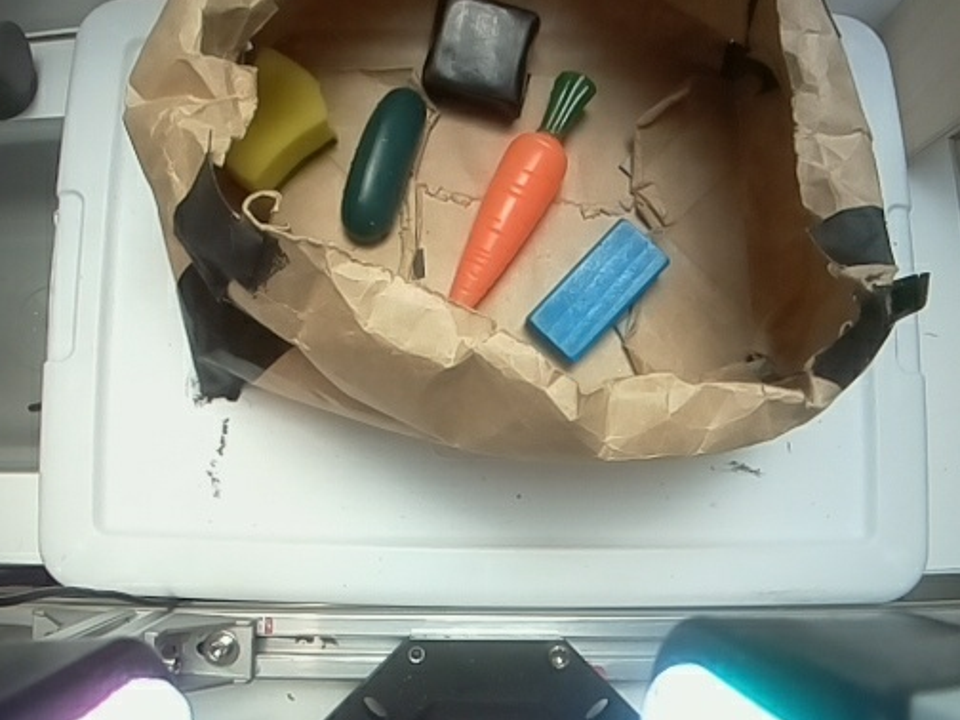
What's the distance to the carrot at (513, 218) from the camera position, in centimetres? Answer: The carrot at (513, 218) sits about 27.0 centimetres away.
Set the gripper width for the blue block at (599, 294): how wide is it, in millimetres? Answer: Around 29 millimetres across.
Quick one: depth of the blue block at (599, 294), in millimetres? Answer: Maybe 270 millimetres.
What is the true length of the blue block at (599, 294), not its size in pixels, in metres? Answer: Probably 0.062 metres.
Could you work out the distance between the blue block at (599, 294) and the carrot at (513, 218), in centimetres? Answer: Straight line: 5.0 centimetres.
